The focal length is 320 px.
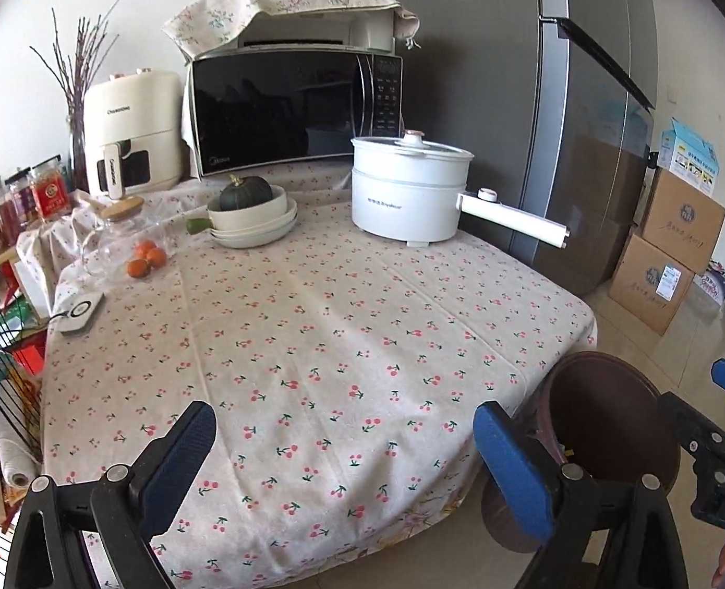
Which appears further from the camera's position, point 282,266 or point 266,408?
point 282,266

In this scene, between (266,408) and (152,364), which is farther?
(152,364)

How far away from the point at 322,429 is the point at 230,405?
94 millimetres

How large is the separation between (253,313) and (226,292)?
0.231 feet

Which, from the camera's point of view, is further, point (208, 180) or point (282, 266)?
point (208, 180)

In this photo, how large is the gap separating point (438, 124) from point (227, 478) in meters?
0.903

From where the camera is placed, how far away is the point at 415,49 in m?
0.730

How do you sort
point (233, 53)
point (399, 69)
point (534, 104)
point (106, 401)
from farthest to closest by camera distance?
point (399, 69) > point (534, 104) > point (233, 53) > point (106, 401)

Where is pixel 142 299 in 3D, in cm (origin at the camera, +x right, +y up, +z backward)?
(-33.7, -0.2, -40.8)

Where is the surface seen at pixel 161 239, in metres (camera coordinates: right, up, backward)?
(-0.376, 0.110, -0.512)

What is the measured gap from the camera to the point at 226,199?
52.9cm

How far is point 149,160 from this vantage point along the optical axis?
525 millimetres

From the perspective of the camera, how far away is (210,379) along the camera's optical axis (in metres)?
0.301

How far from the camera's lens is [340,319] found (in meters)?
0.388

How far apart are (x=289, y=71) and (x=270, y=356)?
539mm

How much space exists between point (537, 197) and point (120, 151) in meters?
0.871

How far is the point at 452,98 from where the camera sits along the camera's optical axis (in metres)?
0.704

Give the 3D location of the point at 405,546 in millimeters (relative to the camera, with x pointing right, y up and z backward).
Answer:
(77, -409, -401)

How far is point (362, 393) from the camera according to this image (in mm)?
303

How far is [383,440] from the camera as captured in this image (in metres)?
0.252

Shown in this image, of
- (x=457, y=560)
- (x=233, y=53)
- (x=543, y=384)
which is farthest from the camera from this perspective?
(x=233, y=53)

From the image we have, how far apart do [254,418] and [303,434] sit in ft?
0.164

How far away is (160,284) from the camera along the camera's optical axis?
445 millimetres
